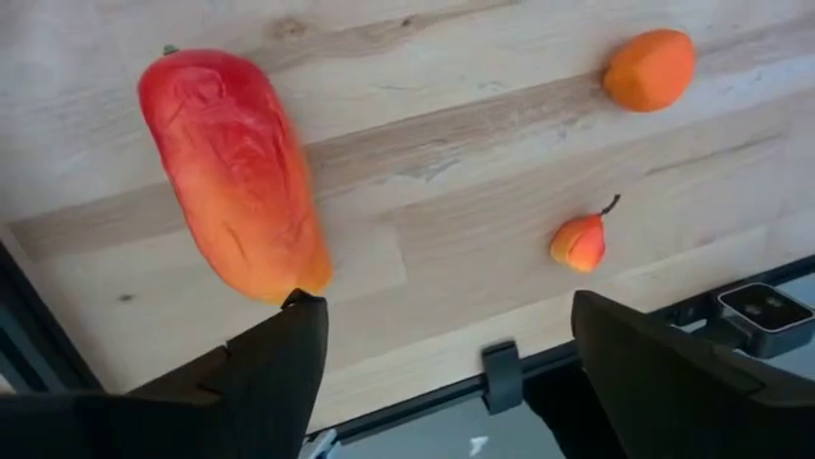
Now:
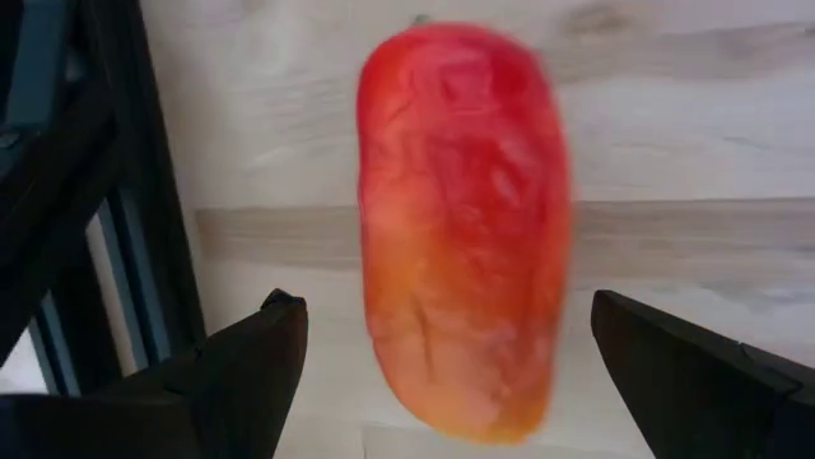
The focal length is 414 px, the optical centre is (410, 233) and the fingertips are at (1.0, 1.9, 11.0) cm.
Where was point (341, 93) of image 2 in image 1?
[120, 101]
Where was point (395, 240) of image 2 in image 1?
[200, 192]
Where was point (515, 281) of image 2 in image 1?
[277, 195]
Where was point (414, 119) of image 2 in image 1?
[186, 115]
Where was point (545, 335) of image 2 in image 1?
[307, 220]
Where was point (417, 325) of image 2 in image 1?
[230, 237]
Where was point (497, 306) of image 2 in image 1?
[272, 212]
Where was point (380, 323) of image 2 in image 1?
[207, 244]
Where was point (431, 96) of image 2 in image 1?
[192, 100]
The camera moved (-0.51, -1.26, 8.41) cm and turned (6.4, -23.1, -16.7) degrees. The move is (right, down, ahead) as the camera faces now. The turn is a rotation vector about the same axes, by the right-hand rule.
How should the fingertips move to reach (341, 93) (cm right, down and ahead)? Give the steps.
Same point in image 1: (120, 101)
Lens distortion: small, but the parallax is too slight for a reliable depth
Depth by eye ~ 14.5 cm
Right of the camera = (x - centre x) * depth / focal length = (341 - 410) * 14.5 / 414 = -2.4 cm
Down from the camera = (y - centre y) * depth / focal length = (93 - 233) * 14.5 / 414 = -4.9 cm
Offset = (right, down, depth) - fingertips = (-2.4, -4.9, 14.5) - (1.0, 1.9, 11.0) = (-3.4, -6.8, 3.5) cm
If I closed now, would that point be between the fingertips? no
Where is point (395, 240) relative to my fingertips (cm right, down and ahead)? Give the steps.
Same point in image 1: (200, 192)
Lens distortion: small, but the parallax is too slight for a reliable depth
Depth by eye ~ 10.1 cm
Right of the camera = (x - centre x) * depth / focal length = (395 - 410) * 10.1 / 414 = -0.4 cm
Down from the camera = (y - centre y) * depth / focal length = (240 - 233) * 10.1 / 414 = 0.2 cm
Offset = (right, down, depth) - fingertips = (-0.4, 0.2, 10.1) - (1.0, 1.9, 11.0) = (-1.4, -1.7, -0.9) cm
If I closed now, would that point be between the fingertips? no
